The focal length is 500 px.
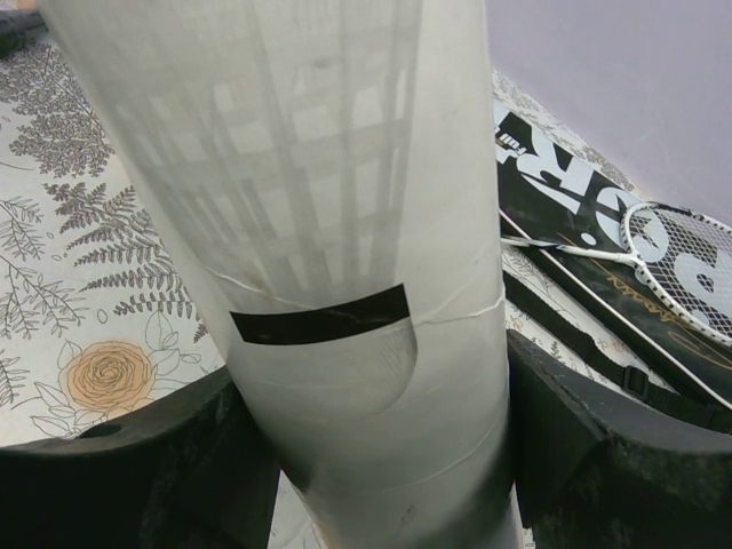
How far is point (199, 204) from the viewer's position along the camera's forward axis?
0.065m

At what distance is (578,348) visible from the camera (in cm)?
38.0

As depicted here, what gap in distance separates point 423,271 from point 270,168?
0.026 metres

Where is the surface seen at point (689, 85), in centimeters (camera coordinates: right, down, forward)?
(36.5, -21.4, 53.4)

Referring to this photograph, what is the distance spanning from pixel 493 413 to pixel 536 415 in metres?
0.014

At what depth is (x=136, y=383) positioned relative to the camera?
0.855ft

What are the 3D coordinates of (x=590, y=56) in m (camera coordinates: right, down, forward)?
(0.277, -0.268, 0.591)

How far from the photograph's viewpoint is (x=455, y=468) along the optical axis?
0.311 feet

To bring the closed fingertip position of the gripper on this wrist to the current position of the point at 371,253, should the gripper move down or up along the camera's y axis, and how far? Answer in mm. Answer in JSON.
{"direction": "up", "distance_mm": 23}

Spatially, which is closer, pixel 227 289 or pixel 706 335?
pixel 227 289

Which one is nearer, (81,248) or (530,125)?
(81,248)

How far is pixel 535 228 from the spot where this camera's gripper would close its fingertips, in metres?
0.334

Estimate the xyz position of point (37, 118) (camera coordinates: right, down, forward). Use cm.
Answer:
(-22.1, -10.5, 34.6)

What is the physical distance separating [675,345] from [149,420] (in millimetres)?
431

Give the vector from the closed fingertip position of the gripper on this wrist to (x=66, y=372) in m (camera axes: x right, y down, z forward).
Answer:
(-0.158, 0.029, 0.105)

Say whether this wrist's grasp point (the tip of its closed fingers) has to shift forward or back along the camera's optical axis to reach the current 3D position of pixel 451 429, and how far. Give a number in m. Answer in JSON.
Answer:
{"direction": "back", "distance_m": 0.060}

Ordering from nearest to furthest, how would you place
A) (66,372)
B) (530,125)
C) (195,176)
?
(195,176)
(66,372)
(530,125)

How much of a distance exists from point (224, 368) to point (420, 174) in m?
0.068

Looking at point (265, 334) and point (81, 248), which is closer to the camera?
point (265, 334)

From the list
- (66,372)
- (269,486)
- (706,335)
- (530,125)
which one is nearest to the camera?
(269,486)

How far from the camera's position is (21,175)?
0.314 meters

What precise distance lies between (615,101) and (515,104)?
0.404 ft

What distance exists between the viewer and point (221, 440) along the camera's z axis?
90mm

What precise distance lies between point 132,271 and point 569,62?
0.569 metres

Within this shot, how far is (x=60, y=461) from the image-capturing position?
49mm

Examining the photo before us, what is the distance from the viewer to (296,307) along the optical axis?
0.072 metres

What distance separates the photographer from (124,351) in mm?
269
